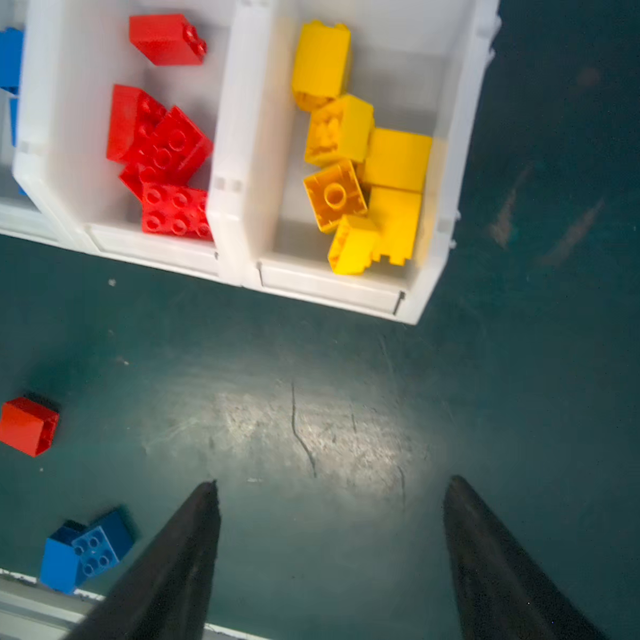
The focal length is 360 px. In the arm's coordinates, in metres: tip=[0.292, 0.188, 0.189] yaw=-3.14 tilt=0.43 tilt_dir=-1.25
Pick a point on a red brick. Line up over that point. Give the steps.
Red brick: at (26, 426)
Spot straight below the gripper: (352, 356)
Gap right in the image ≈ -0.267 m
Gap up in the image ≈ -0.060 m
Image right, in the arm's axes = (cos(yaw), sin(yaw)) = (cos(-3.14), sin(-3.14)) = (-1.000, -0.002)
Image up, in the arm's axes = (-sin(yaw), cos(yaw)) = (0.002, -1.000)
Move = gap right × image right + gap up × image up = -0.267 × (-1.000, -0.002) + (-0.060) × (0.002, -1.000) = (0.267, 0.061) m
Goal = tip + move = (0.292, 0.188) + (0.267, 0.061) = (0.559, 0.249) m
Distance to move = √(0.267² + 0.061²) = 0.274 m
Lined up before moving (within 0.02 m)? 0.274 ≥ 0.02, so no
